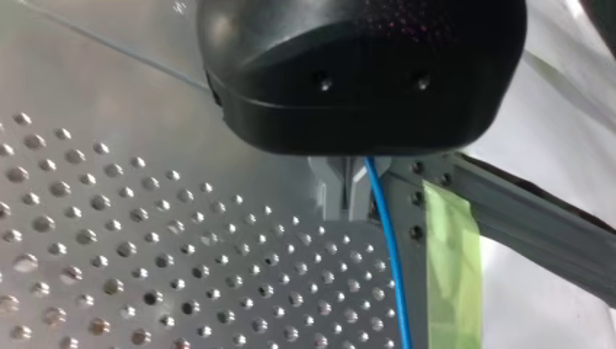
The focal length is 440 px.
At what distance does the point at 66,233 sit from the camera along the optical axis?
222mm

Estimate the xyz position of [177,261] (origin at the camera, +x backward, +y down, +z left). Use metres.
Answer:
(-0.243, 0.040, 0.074)

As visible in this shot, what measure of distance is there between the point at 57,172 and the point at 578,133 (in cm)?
55.9

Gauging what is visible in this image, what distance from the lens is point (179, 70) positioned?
0.291 m

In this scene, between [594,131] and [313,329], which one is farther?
[594,131]

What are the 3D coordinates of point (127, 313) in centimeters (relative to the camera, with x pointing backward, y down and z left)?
(-22.1, 6.2, 9.3)

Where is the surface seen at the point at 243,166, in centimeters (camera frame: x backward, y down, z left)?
(-28.6, -1.4, 4.5)

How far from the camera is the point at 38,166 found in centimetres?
22.8

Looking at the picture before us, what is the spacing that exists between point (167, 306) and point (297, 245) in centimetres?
8.7

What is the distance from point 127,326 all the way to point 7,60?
158 mm

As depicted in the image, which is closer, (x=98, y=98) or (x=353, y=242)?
(x=98, y=98)

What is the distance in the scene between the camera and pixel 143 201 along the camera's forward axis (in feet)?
0.809

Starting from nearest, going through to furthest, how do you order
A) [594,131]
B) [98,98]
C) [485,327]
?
[98,98]
[485,327]
[594,131]

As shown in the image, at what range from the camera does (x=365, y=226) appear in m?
0.317

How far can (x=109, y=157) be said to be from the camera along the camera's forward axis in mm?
247

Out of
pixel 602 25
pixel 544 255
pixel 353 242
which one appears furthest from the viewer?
pixel 602 25

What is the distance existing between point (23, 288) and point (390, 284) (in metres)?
0.214

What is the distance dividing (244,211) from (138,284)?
7.5 centimetres

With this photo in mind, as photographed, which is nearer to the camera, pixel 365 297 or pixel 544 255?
pixel 365 297

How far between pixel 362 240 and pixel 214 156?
117 millimetres

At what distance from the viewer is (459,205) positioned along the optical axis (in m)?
0.371

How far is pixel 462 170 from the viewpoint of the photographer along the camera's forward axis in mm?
399

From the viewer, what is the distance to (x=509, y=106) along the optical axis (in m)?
0.479
